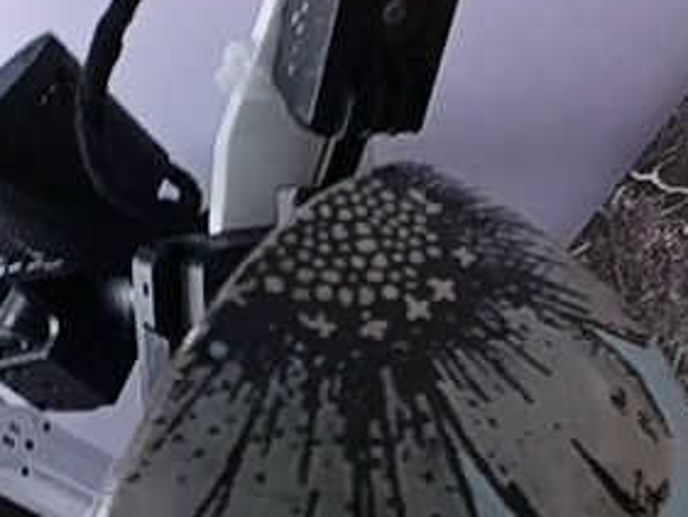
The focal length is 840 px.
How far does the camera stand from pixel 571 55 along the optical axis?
0.676 metres

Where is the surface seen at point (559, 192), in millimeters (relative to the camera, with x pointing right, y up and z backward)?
(188, 59, -718)

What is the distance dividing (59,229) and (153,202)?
31 millimetres

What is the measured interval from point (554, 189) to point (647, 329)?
8.43 inches

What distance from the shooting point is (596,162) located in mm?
710

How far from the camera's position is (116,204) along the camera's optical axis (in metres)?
0.246

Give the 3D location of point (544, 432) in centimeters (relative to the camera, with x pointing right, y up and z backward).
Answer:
(2.1, -1.8, -8.4)

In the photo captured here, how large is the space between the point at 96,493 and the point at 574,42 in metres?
0.513

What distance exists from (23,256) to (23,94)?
6.8 cm

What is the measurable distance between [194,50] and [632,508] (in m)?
0.627

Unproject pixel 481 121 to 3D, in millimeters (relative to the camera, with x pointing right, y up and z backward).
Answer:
(114, 116, -695)

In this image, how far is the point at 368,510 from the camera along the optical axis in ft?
0.251

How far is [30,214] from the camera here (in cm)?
24.5

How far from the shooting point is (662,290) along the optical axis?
1.768ft

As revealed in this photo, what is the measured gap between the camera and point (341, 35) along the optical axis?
189mm

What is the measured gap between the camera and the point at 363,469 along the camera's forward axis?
0.078 m

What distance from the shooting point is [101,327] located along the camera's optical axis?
298 millimetres
